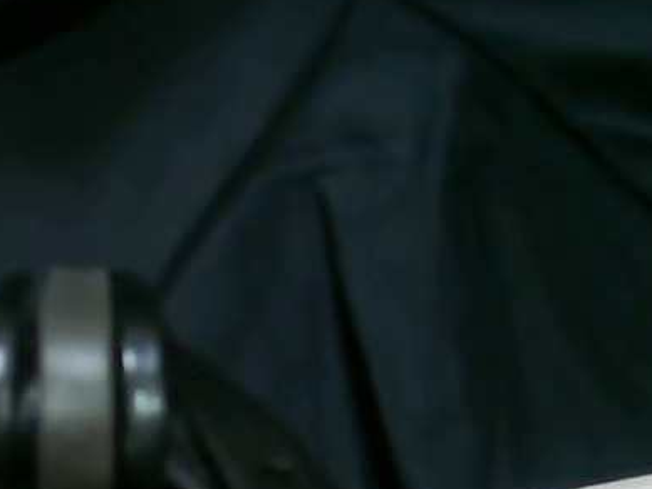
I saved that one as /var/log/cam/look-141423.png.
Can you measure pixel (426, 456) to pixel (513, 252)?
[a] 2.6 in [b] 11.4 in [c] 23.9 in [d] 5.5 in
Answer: [a]
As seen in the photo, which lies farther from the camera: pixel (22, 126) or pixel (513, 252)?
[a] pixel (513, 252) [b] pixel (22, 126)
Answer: [a]
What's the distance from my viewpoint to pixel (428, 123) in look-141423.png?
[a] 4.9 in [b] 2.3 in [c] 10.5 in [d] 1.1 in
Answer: [c]
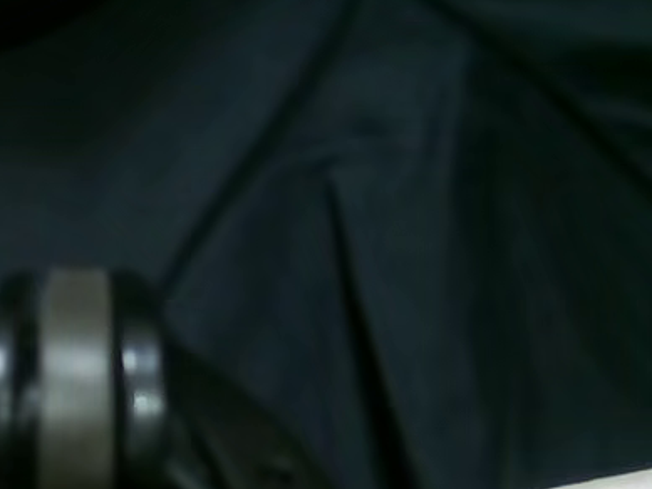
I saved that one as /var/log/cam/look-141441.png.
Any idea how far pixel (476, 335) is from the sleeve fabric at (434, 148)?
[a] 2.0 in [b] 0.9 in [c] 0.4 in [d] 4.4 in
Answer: [a]
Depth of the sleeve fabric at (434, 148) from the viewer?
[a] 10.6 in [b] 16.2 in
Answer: [a]
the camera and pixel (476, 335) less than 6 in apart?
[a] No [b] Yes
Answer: [a]
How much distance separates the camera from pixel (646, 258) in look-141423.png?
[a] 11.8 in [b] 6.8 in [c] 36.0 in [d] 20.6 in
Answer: [a]
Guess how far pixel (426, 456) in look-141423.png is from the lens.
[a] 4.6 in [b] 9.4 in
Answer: [b]
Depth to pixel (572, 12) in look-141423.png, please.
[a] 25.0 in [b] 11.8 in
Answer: [b]
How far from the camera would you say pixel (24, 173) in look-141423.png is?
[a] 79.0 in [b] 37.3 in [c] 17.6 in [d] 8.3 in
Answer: [d]
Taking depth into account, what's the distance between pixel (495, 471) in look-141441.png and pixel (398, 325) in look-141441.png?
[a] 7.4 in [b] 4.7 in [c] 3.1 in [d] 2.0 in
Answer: [d]
